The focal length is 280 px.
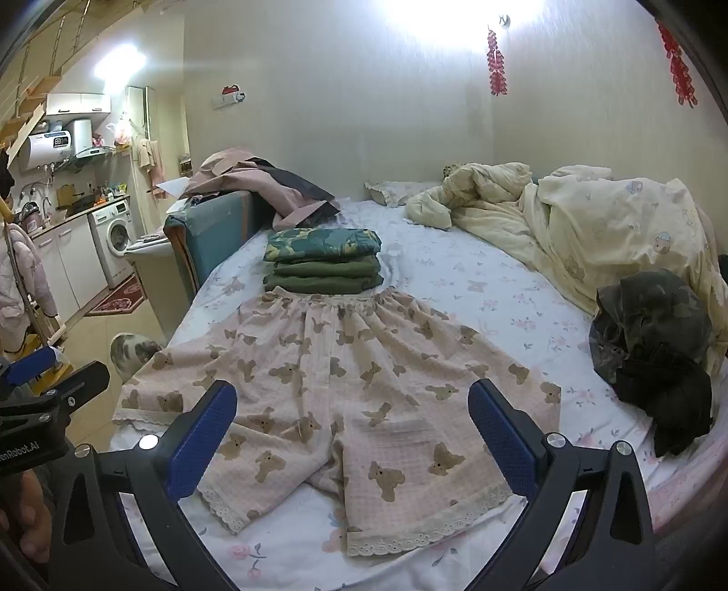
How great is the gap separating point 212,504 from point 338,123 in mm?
1802

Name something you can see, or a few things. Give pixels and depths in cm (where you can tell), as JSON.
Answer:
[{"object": "rumpled cream duvet", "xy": [569, 227], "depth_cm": 52.0}, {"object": "dark crumpled garment", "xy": [651, 346]}]

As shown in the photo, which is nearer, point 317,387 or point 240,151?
point 317,387

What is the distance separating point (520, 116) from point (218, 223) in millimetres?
1599

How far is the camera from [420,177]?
164.3cm

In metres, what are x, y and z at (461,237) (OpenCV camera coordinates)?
(0.378, -0.223, 0.911)

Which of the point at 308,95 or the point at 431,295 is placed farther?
the point at 308,95

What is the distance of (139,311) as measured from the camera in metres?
1.567

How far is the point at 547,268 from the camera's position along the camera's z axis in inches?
24.07

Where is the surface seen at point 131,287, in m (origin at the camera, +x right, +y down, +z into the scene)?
(-1.997, -0.131, 1.958)

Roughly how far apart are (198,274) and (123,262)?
8.029 ft

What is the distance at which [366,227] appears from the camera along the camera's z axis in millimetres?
1084

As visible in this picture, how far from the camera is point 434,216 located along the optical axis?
1.030 m

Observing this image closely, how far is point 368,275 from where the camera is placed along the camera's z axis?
2.100 ft

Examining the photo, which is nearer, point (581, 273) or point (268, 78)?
point (581, 273)

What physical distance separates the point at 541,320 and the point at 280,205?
0.967 m

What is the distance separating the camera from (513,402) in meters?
0.305

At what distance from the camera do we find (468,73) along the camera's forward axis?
1.266 meters
